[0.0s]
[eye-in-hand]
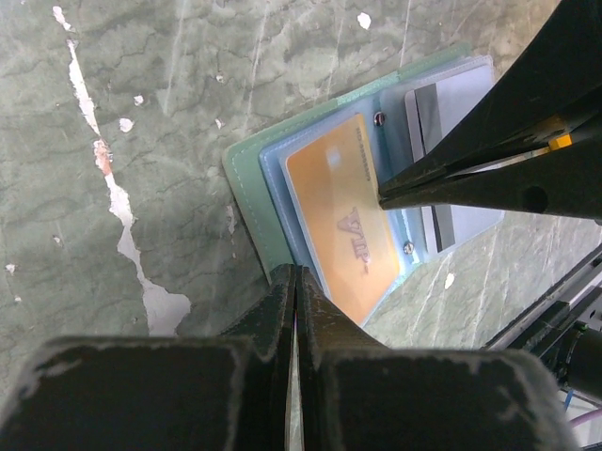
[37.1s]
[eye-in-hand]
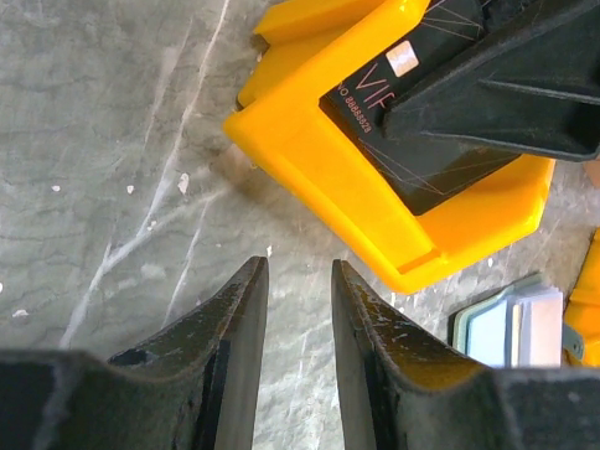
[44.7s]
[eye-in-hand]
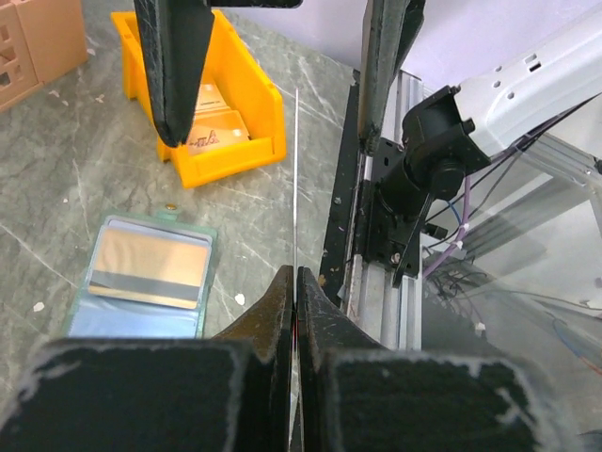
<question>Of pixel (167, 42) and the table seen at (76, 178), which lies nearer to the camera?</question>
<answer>pixel (167, 42)</answer>
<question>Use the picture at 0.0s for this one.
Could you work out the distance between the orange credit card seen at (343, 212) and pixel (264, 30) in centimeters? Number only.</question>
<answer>7.6</answer>
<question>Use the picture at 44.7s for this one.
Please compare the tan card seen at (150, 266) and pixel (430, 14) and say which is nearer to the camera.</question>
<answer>tan card seen at (150, 266)</answer>
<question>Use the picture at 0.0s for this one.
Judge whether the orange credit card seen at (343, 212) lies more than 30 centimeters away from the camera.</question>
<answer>no</answer>
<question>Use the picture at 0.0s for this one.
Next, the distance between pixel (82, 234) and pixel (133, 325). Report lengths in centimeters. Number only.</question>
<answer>3.6</answer>
